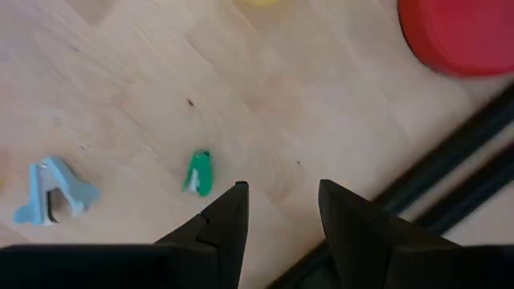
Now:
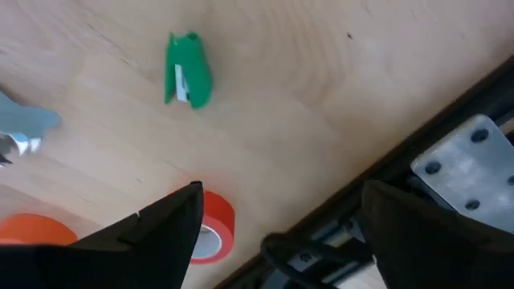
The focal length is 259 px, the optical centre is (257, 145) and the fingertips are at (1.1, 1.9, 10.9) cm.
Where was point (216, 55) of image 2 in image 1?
[218, 165]
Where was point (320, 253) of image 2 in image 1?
out of view
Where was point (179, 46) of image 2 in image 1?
[199, 159]
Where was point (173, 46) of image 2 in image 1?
[195, 158]
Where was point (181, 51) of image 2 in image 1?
[199, 162]
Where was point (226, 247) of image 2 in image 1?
out of view
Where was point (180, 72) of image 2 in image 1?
[195, 173]
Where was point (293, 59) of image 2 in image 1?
[265, 172]
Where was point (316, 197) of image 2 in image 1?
[275, 271]
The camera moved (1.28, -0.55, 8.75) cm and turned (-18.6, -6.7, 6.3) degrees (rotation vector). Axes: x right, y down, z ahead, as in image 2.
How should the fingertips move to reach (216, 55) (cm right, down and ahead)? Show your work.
Match in image 1: (218, 165)
Lens distortion: small
Without the rotation = (218, 165) rotated by (18.6, 6.7, -6.3) degrees = (246, 82)
Shift in x = 246 - 216 = 30 px
Pixels from centre = 246 - 257 = -11 px
Depth = (focal length × move right - pixels from centre × move ahead) / shift = (259 × 1.28 - (-11) × 8.75) / 30 = (331.52 - (-96.25)) / 30 = 427.77 / 30 = 14.3 cm
Right of the camera = (x - centre x) × depth / focal length = (216 - 257) × 14.3 / 259 = -2.3 cm
Down from the camera = (y - centre y) × depth / focal length = (55 - 145) × 14.3 / 259 = -5.0 cm
Offset = (right, down, depth) - fingertips = (-2.3, -5.0, 14.3) - (1.1, 1.9, 10.9) = (-3.4, -6.9, 3.4) cm
Would closing now pinch that exact spot? no
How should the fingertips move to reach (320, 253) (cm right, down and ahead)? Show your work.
Match in image 1: out of view, so can't triangulate
Depth ≈ 19.6 cm
Right of the camera = (x - centre x) × depth / focal length = (320 - 257) × 19.6 / 259 = 4.8 cm
Down from the camera = (y - centre y) × depth / focal length = (253 - 145) × 19.6 / 259 = 8.2 cm
Offset = (right, down, depth) - fingertips = (4.8, 8.2, 19.6) - (1.1, 1.9, 10.9) = (3.7, 6.3, 8.7) cm
Would closing now pinch that exact spot? no
